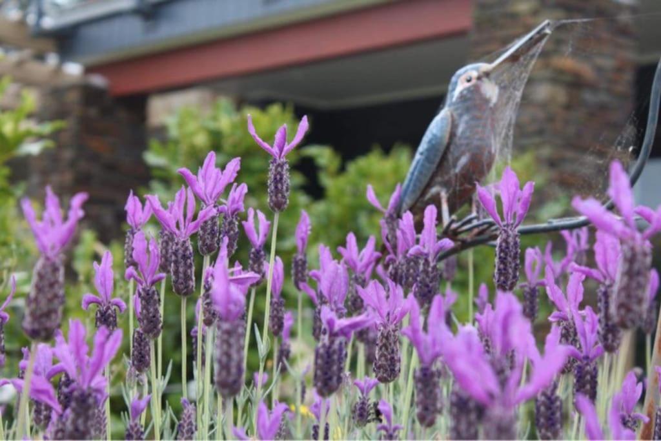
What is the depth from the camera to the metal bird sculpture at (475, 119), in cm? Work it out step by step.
Opposite edges: (543, 21), (450, 213)
Real span parallel to the image plane ≈ 11.3 cm
Apparent span = √((543 - 450)² + (213 - 21)²) = 213 px
Focal length ≈ 1610 px
Depth = focal length × real span / apparent span = 1610 × 11.3 / 213 = 85.4 cm
